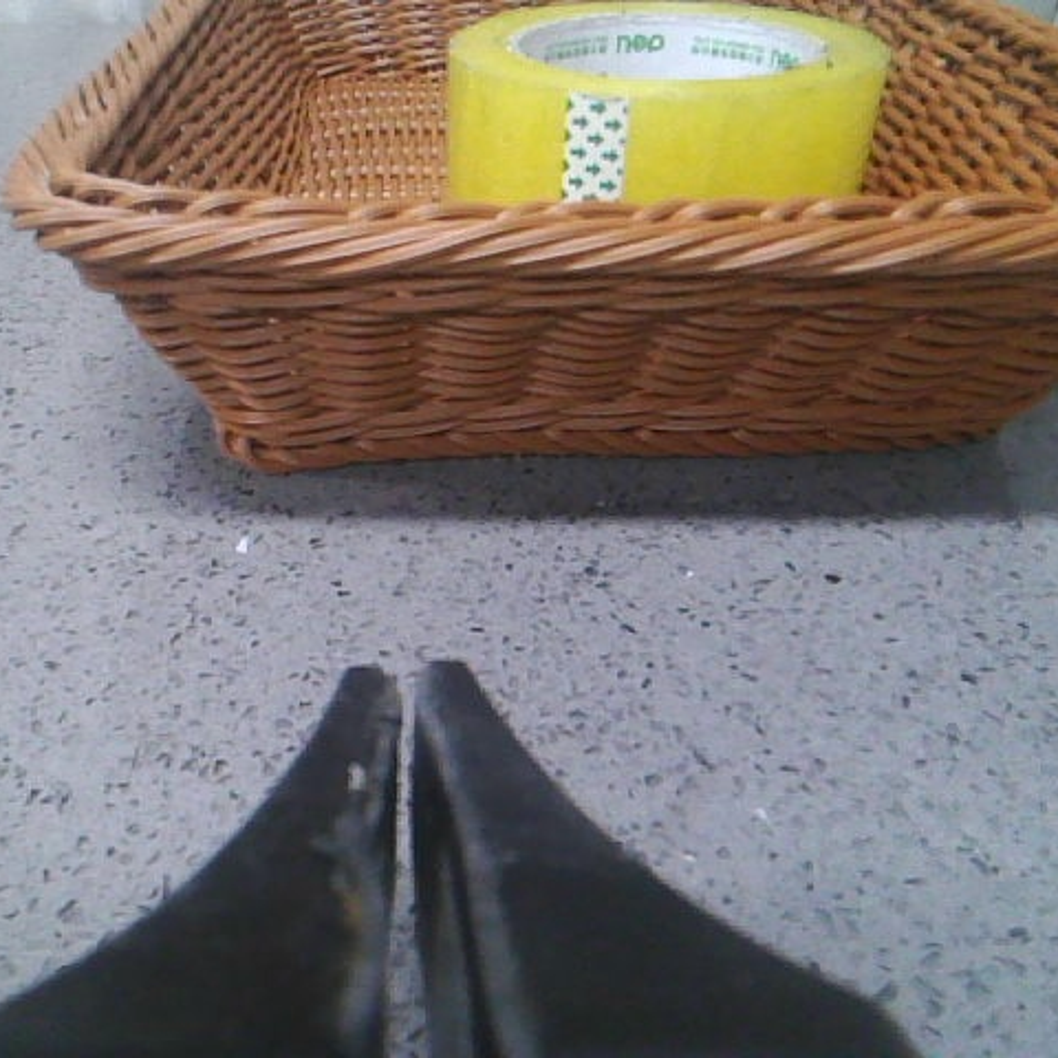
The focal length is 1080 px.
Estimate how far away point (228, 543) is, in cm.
21.9
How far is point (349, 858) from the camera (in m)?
0.073
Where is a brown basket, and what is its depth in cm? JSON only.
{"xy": [477, 342], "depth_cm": 20.1}
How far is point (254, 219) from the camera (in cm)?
17.6
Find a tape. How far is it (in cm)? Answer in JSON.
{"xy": [580, 100], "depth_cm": 24.5}
